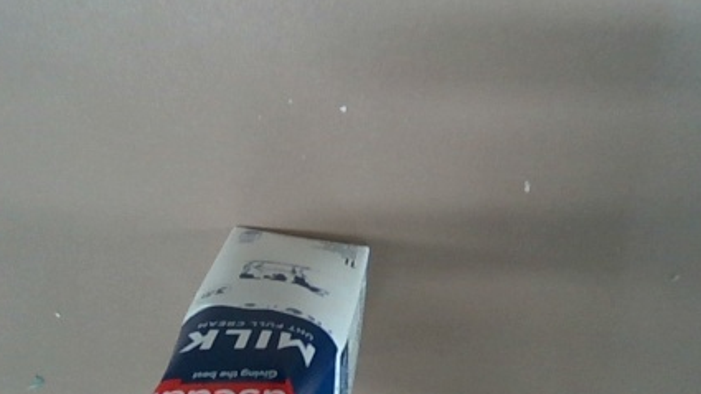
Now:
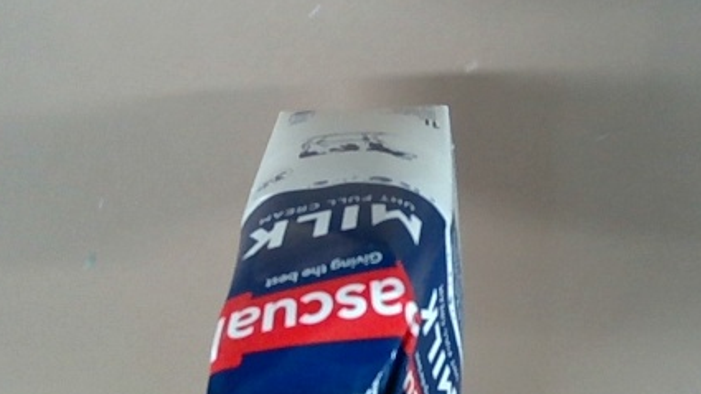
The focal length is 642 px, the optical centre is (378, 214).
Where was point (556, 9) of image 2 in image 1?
[633, 127]
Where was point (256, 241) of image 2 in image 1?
moved
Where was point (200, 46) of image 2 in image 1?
[200, 136]
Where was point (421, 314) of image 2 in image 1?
moved
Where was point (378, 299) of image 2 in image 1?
moved
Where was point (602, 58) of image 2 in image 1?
[682, 188]
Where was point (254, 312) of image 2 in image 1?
moved
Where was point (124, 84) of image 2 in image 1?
[101, 172]
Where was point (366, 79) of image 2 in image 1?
[399, 191]
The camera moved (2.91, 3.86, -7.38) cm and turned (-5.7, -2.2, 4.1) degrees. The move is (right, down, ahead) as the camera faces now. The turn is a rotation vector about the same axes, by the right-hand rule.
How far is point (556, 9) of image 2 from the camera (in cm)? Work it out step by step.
Same point in image 1: (633, 127)
Lens distortion: small
With the camera's turn undone = (633, 127) rotated by (5.7, 2.2, -4.1) degrees = (658, 39)
Shift in x = 658 - 556 = 102 px
Pixels from centre = 658 - 378 = 280 px
Depth = (focal length · move right - pixels from centre · move ahead) / shift = (642 · 2.91 - 280 · (-7.38)) / 102 = (1868.22 - (-2066.4)) / 102 = 3934.62 / 102 = 38.6 cm
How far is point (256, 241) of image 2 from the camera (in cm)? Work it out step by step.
Same point in image 1: it moved, so can't triangulate
Estimated depth ≈ 16.5 cm
